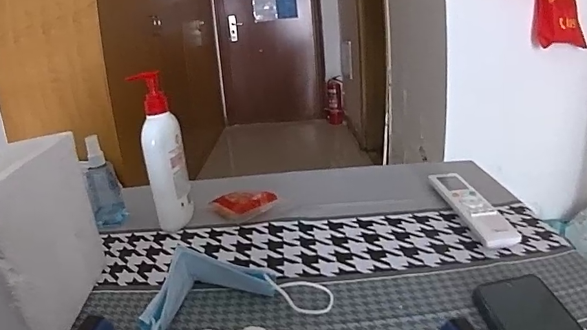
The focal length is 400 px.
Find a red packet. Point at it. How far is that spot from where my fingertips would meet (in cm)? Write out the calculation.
Where the fingertips would meet: pixel (279, 316), depth ≈ 12.9 cm
Red packet: pixel (244, 203), depth ≈ 49.4 cm
Ahead = object depth − fingertip depth = 49.4 − 12.9 = 36.5 cm
Right of the fingertips ≈ -4.1 cm
Down from the fingertips ≈ -4.1 cm
Straight-line distance = √(ahead² + right² + down²) = √(36.5² + (-4.1)² + (-4.1)²) = 37.0 cm
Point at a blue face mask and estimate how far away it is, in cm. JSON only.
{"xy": [188, 269], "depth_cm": 37.0}
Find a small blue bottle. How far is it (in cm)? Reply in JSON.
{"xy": [100, 193], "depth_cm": 50.4}
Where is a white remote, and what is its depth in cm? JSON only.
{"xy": [472, 210], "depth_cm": 42.7}
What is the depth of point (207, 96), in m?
3.18
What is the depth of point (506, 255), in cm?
37.4
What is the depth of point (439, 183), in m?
0.51
